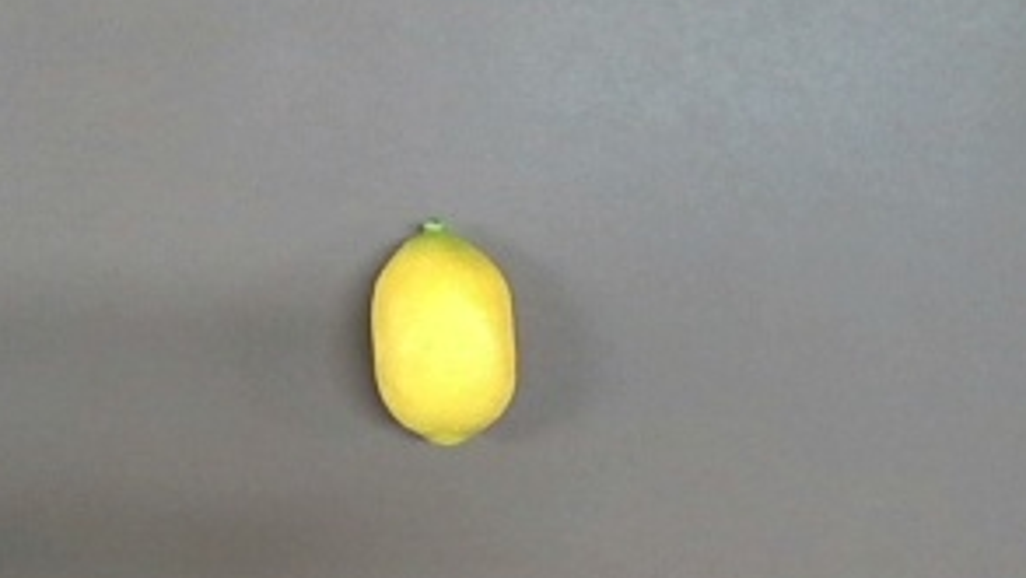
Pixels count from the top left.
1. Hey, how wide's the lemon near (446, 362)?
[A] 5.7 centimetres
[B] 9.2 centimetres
A
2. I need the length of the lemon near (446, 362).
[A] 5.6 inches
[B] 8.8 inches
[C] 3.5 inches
C
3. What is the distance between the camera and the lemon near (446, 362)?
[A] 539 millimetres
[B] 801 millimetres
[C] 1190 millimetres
A
